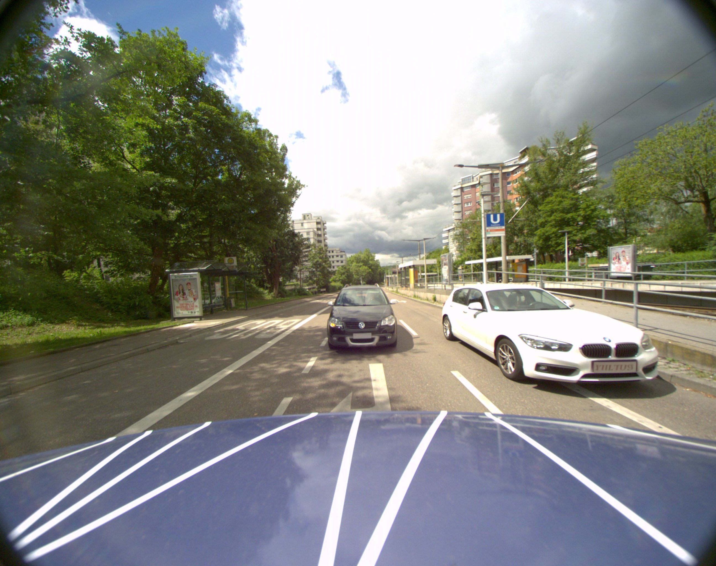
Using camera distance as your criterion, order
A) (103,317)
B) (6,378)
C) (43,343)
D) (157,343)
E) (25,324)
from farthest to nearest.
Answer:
(103,317) → (25,324) → (43,343) → (157,343) → (6,378)

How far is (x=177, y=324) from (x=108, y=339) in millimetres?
3614

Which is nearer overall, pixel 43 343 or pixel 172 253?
pixel 43 343

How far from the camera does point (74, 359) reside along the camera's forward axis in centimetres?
604

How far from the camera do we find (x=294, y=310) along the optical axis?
55.7ft

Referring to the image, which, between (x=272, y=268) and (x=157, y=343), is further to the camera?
(x=272, y=268)

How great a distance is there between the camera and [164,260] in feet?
53.2

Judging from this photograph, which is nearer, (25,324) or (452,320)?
(452,320)

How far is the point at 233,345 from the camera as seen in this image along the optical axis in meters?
7.35

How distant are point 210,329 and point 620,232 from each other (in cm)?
6544

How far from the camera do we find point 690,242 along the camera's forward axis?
2871 cm

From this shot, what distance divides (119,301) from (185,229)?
5067 mm

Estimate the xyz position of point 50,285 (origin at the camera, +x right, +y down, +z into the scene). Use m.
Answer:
(-15.79, 0.00, 12.84)

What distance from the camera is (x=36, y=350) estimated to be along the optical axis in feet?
22.9

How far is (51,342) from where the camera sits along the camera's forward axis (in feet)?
27.3

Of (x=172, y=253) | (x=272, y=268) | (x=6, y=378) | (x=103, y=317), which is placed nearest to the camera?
(x=6, y=378)

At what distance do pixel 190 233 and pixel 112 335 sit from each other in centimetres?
1071

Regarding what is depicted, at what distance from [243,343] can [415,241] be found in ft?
144

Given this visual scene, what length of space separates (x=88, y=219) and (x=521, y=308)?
1050 centimetres

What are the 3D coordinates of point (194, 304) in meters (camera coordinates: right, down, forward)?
(-7.52, 0.85, 11.44)

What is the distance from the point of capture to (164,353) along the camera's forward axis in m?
6.75

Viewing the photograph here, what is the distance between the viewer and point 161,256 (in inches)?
619

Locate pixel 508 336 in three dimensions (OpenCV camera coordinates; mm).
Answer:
(2230, 764, 3774)
